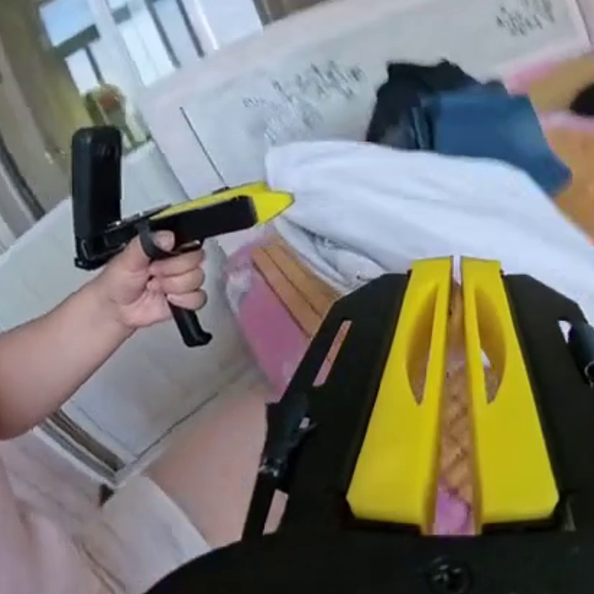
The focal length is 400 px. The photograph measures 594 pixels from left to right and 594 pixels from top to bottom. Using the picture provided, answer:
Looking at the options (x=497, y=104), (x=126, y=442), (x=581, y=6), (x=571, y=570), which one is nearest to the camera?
(x=571, y=570)

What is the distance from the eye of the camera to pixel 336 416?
77mm

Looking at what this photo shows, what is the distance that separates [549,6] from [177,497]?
83.05 inches

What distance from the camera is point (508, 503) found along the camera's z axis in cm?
5.4

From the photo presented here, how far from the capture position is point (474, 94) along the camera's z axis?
2.270 feet

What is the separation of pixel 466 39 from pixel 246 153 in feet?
3.124

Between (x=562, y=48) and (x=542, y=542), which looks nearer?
(x=542, y=542)

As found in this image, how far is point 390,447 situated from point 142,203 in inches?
60.78

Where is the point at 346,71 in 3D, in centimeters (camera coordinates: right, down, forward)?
(12.3, -75.8, 125.4)

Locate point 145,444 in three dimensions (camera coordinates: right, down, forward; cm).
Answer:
(-79.8, 72.1, 199.7)

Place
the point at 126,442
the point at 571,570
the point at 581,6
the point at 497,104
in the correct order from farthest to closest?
the point at 126,442 → the point at 581,6 → the point at 497,104 → the point at 571,570

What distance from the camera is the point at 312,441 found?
7.4cm

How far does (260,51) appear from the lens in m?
1.193

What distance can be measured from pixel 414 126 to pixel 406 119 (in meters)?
0.037

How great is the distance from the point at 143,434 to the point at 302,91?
169.5 centimetres

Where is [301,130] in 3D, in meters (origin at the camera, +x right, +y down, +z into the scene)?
(-0.009, -0.546, 1.308)

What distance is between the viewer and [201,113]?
1249mm

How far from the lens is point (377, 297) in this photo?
0.100 m

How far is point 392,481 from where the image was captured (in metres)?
0.064

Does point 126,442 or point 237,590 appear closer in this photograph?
point 237,590

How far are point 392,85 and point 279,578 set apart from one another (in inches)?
38.90

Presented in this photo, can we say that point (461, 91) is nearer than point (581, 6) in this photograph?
Yes

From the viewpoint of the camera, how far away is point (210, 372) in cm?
192.4
